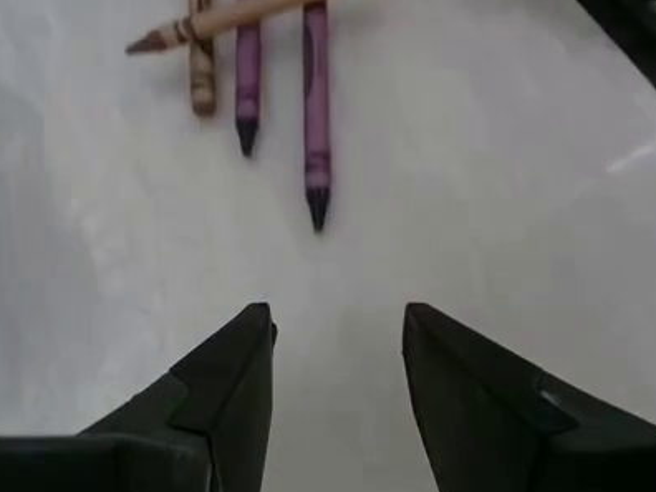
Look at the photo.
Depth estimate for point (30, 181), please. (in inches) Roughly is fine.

7 in

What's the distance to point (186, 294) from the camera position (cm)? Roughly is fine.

16 cm

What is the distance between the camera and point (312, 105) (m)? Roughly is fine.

0.18 m

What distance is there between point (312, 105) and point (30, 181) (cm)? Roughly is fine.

10 cm

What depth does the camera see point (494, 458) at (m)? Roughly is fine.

0.07 m

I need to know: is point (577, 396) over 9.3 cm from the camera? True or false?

False

